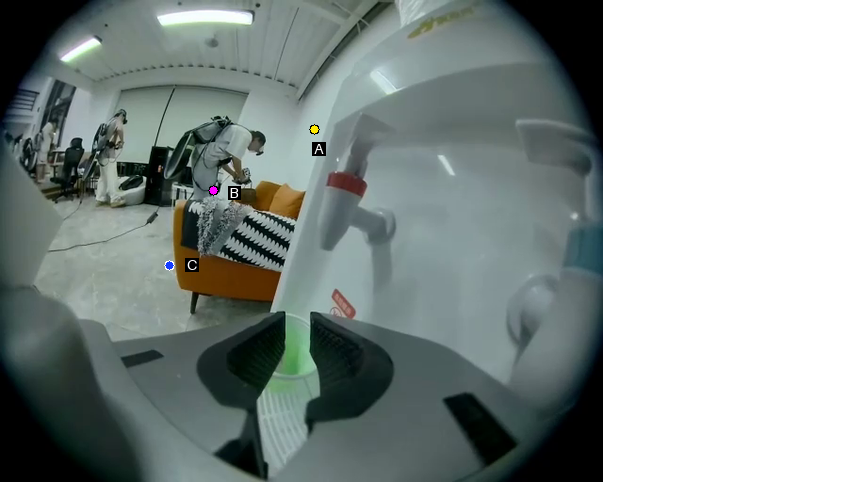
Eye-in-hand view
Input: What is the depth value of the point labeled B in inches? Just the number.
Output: 47.3
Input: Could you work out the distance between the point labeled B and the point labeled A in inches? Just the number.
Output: 45.8
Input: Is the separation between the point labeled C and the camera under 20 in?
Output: Nope
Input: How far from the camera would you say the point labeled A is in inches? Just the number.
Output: 48.0
